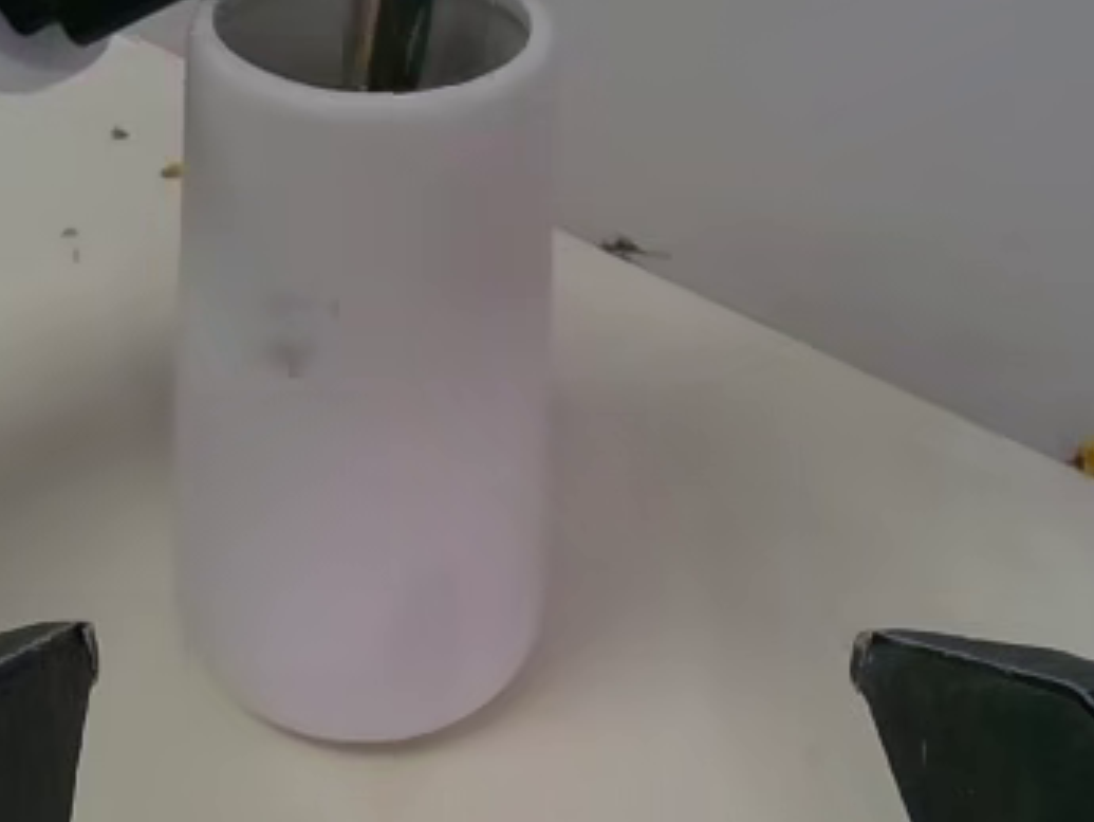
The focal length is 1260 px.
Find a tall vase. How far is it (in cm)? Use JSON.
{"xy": [366, 388], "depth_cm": 20.5}
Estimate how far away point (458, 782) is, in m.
0.260
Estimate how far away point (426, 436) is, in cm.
21.3
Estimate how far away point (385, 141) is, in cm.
17.9
